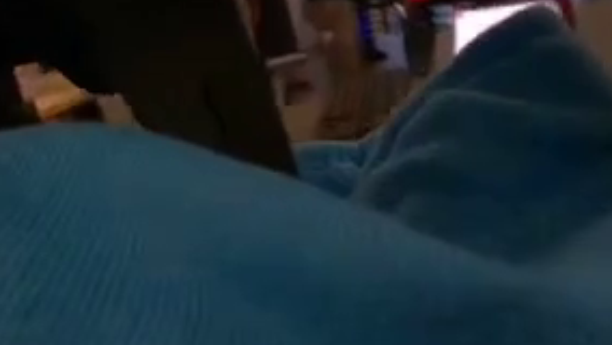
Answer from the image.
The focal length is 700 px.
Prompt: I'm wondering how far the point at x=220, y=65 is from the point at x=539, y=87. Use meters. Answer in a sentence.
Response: It comes to 0.052 meters.

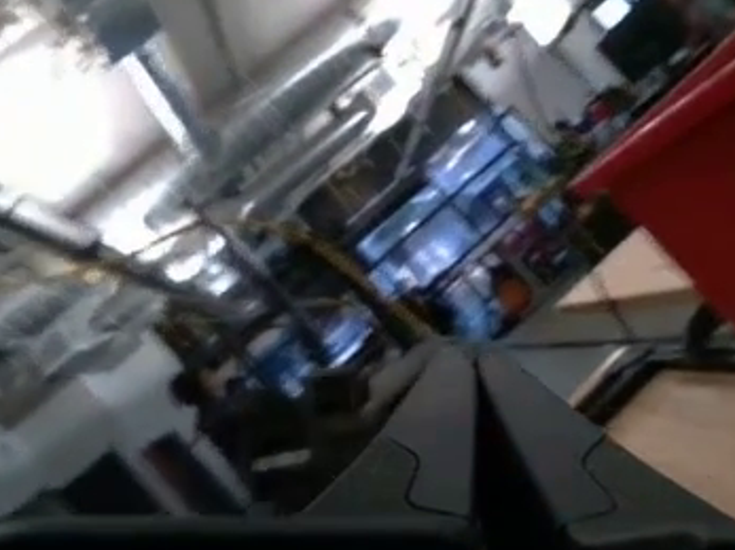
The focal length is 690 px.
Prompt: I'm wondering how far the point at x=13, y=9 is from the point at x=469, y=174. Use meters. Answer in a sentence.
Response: It comes to 3.812 meters.

